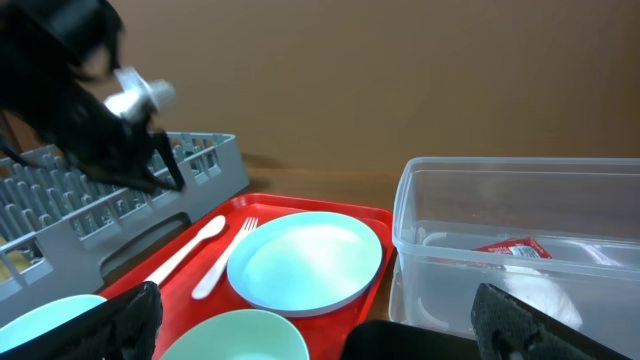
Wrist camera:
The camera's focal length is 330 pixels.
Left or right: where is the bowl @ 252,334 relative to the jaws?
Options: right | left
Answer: left
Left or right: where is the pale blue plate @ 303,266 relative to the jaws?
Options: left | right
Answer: left
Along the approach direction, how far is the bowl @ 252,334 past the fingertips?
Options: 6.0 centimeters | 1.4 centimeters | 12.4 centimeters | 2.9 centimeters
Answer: 12.4 centimeters
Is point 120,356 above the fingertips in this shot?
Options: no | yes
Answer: no
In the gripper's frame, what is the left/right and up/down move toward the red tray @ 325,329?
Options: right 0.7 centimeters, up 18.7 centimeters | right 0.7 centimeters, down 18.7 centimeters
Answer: right 0.7 centimeters, down 18.7 centimeters
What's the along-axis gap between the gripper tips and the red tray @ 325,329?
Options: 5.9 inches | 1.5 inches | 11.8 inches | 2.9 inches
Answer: 5.9 inches
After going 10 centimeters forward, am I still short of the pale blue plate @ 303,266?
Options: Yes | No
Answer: Yes
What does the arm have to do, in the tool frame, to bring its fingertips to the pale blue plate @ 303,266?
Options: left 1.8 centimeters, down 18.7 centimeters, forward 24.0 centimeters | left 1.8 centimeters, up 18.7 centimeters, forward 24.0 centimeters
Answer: left 1.8 centimeters, down 18.7 centimeters, forward 24.0 centimeters
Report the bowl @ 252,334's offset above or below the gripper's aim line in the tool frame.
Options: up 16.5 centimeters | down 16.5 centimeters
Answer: down 16.5 centimeters
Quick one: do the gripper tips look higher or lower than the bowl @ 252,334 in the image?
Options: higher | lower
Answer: higher
